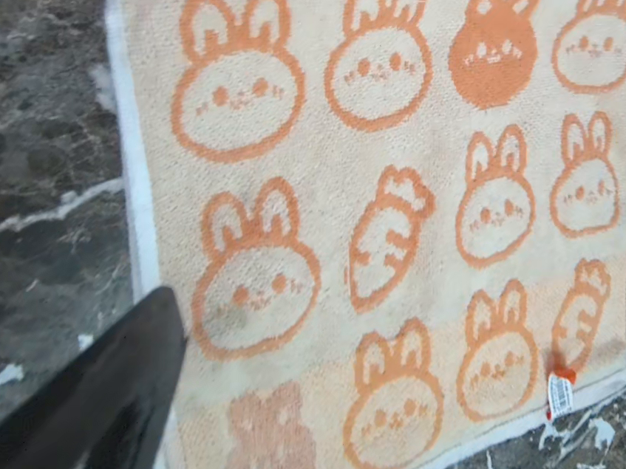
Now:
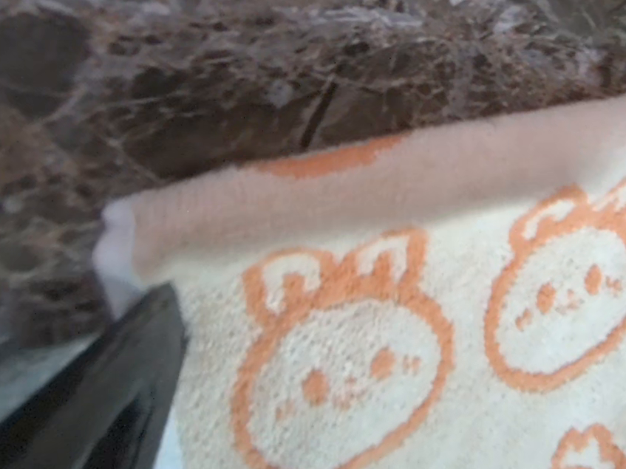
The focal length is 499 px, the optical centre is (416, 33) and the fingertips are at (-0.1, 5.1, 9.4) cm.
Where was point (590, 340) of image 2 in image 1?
[397, 103]
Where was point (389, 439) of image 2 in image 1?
[266, 141]
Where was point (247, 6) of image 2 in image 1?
out of view
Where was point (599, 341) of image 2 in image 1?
[403, 105]
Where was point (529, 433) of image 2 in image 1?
[360, 160]
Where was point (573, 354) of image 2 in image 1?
[387, 111]
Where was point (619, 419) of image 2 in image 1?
[424, 165]
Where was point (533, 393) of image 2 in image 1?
[359, 130]
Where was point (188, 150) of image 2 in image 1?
out of view
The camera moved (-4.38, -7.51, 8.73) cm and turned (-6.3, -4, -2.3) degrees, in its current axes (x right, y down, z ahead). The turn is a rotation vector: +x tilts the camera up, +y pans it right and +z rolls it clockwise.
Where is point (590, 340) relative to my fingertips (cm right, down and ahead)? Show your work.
Match in image 1: (397, 103)
Lens distortion: small
With the camera's turn undone = (397, 103) rotated by (6.3, 4, 2.3) degrees = (430, 48)
Parallax in y = 48 - 340 = -292 px
Pixels from centre = 48 - 33 = 15 px
Depth = (focal length · move down - pixels from centre · move ahead) / parallax = (499 · (-7.51) - 15 · 8.73) / (-292) = (-3747.49 - 130.95) / (-292) = -3878.44 / (-292) = 13.3 cm
Right of the camera ≈ 4.7 cm
Down from the camera ≈ 7.7 cm
Offset = (right, down, depth) - fingertips = (4.7, 7.7, 13.3) - (-0.1, 5.1, 9.4) = (4.8, 2.6, 3.9) cm
Would closing now pinch that exact spot? no
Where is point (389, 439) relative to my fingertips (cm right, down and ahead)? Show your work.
Match in image 1: (266, 141)
Lens distortion: small
With the camera's turn undone = (266, 141) rotated by (6.3, 4, 2.3) degrees = (302, 78)
Parallax in y = 78 - 439 = -361 px
Pixels from centre = 78 - 33 = 45 px
Depth = (focal length · move down - pixels from centre · move ahead) / parallax = (499 · (-7.51) - 45 · 8.73) / (-361) = (-3747.49 - 392.85) / (-361) = -4140.34 / (-361) = 11.5 cm
Right of the camera ≈ -0.6 cm
Down from the camera ≈ 8.8 cm
Offset = (right, down, depth) - fingertips = (-0.6, 8.8, 11.5) - (-0.1, 5.1, 9.4) = (-0.5, 3.7, 2.1) cm
Would closing now pinch that exact spot? no
